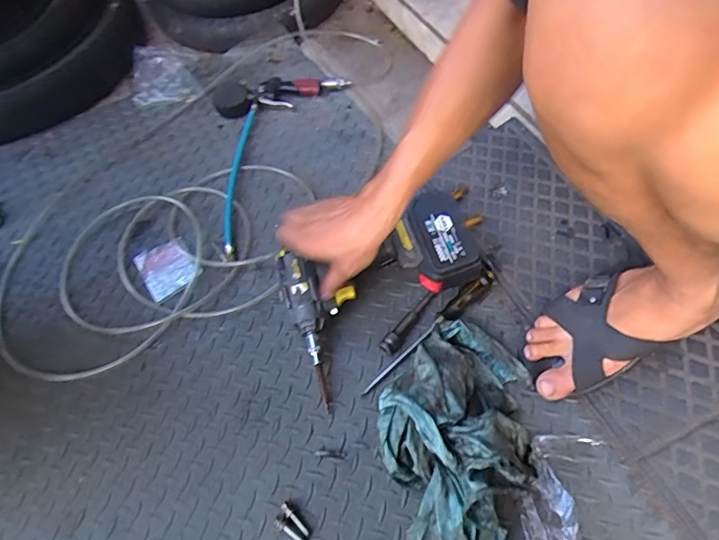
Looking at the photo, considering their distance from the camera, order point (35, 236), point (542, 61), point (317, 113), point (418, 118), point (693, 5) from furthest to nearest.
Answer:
point (317, 113)
point (35, 236)
point (418, 118)
point (542, 61)
point (693, 5)

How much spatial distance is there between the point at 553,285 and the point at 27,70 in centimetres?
104.9

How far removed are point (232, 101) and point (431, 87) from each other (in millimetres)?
563

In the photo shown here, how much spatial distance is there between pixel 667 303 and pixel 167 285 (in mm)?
659

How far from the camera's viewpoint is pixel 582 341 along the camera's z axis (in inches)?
21.78

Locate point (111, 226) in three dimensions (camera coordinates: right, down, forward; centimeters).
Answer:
(-42.6, -7.5, 81.4)

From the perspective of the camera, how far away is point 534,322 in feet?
2.009

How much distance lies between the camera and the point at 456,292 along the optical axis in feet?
2.145

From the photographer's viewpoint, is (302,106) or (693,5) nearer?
(693,5)

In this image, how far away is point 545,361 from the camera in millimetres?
591

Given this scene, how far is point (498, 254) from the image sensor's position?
69.3 cm

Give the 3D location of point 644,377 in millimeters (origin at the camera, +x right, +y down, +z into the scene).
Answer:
(336, 127, 559)

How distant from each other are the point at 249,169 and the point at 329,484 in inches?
21.32

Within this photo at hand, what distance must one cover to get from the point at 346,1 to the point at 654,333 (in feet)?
3.213

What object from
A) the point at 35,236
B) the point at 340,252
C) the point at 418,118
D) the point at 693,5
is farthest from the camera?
the point at 35,236

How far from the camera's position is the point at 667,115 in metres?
0.195

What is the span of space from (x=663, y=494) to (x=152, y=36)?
4.321 ft

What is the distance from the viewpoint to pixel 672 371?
551 millimetres

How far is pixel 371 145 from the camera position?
86.3 centimetres

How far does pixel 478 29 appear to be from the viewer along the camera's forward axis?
0.436 m

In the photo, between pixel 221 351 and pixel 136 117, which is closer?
pixel 221 351

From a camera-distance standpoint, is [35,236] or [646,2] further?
[35,236]

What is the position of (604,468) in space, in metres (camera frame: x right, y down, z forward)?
(0.277, 0.224, 0.536)
